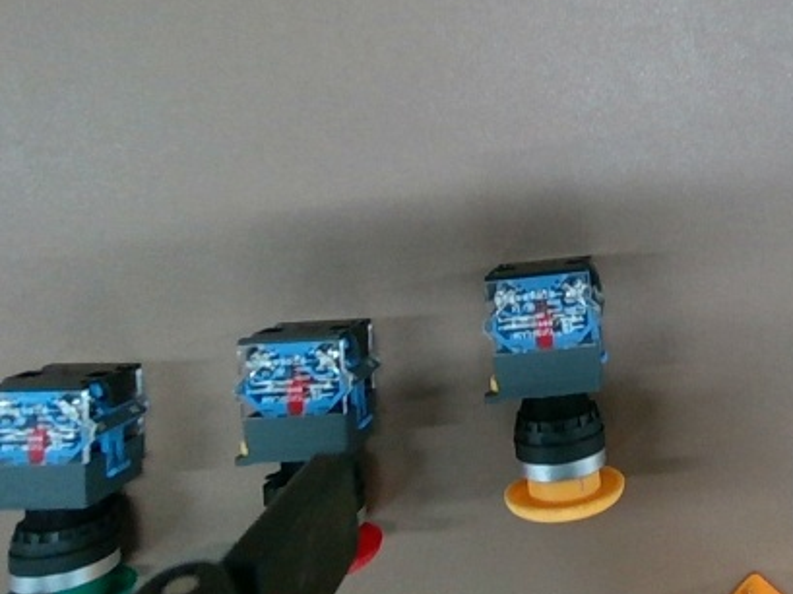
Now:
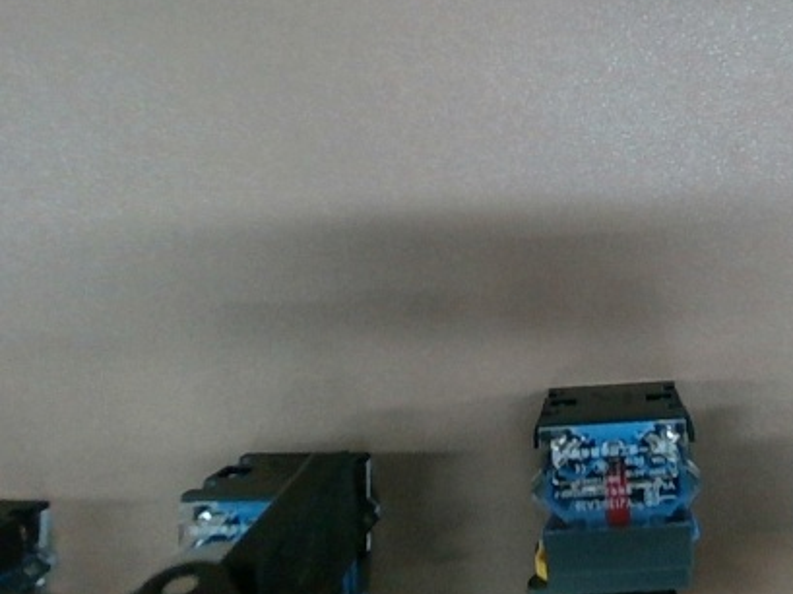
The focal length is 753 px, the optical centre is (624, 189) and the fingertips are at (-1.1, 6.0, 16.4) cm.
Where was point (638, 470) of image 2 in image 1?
[556, 308]
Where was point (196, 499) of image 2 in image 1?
[248, 343]
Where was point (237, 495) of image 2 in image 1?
[276, 341]
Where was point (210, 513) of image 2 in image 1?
[258, 352]
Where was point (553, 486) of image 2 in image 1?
[498, 322]
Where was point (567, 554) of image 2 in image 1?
[510, 371]
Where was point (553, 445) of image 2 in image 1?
[496, 293]
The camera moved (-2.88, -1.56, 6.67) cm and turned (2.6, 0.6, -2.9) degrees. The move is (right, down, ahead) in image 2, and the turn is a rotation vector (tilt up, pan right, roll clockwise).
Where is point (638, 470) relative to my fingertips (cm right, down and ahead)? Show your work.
Match in image 1: (556, 308)
Lens distortion: small
Corrected for the turn = (556, 308) rotated by (-2.6, -0.6, 2.9) degrees = (541, 340)
Disparity in y = 340 - 470 = -130 px
Pixels from centre = 340 - 189 = 151 px
Depth = (focal length * move down - pixels from centre * move ahead) / disparity = (753 * (-1.56) - 151 * 6.67) / (-130) = (-1174.68 - 1007.17) / (-130) = -2181.85 / (-130) = 16.8 cm
Right of the camera = (x - centre x) * depth / focal length = (638 - 624) * 16.8 / 753 = 0.3 cm
Down from the camera = (y - centre y) * depth / focal length = (470 - 189) * 16.8 / 753 = 6.3 cm
Offset = (right, down, depth) - fingertips = (0.3, 6.3, 16.8) - (-1.1, 6.0, 16.4) = (1.4, 0.3, 0.4) cm
Between the fingers? yes
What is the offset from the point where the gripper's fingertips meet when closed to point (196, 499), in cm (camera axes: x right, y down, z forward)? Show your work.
Match in image 1: (248, 343)
Lens distortion: small
Corrected for the turn = (248, 343) rotated by (-2.6, -0.6, 2.9) degrees = (226, 360)
Disparity in y = 360 - 499 = -139 px
Pixels from centre = 360 - 189 = 171 px
Depth = (focal length * move down - pixels from centre * move ahead) / disparity = (753 * (-1.56) - 171 * 6.67) / (-139) = (-1174.68 - 1140.57) / (-139) = -2315.25 / (-139) = 16.7 cm
Right of the camera ~ -9.7 cm
Down from the camera ~ 6.9 cm
Offset = (right, down, depth) - fingertips = (-9.7, 6.9, 16.7) - (-1.1, 6.0, 16.4) = (-8.6, 0.9, 0.3) cm
Between the fingers? no
